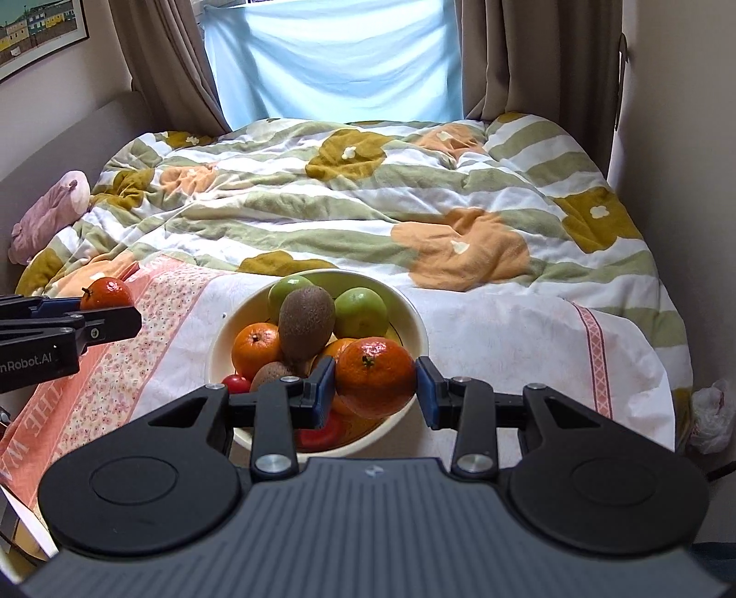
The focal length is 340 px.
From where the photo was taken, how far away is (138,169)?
109.6cm

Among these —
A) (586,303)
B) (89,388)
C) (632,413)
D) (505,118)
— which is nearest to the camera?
(632,413)

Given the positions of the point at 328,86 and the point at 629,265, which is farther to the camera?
the point at 328,86

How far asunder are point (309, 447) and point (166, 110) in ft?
5.77

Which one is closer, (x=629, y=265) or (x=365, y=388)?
(x=365, y=388)

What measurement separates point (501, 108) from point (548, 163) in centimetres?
32.7

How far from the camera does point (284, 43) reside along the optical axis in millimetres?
1220

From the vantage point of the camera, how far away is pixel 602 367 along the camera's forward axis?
266 mm

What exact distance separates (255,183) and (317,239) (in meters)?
0.38

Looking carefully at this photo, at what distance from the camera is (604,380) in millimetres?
259

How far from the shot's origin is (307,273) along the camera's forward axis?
356 millimetres

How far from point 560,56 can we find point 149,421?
1343 millimetres

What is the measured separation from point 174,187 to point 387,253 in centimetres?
81.9

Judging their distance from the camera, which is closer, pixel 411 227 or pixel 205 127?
pixel 411 227

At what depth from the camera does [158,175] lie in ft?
3.33

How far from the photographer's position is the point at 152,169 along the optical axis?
103.1cm

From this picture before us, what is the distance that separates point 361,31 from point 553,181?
1.00 m

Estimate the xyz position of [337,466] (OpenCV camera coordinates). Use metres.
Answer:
(-0.006, 0.034, 0.057)

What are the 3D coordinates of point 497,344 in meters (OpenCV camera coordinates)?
(0.119, 0.058, 0.309)

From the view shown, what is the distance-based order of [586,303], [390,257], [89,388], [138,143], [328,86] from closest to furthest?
[89,388] → [586,303] → [390,257] → [138,143] → [328,86]

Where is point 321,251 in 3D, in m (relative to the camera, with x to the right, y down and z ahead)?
(-0.106, -0.069, 0.716)

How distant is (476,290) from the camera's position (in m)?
0.61

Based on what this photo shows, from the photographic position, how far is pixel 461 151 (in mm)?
978
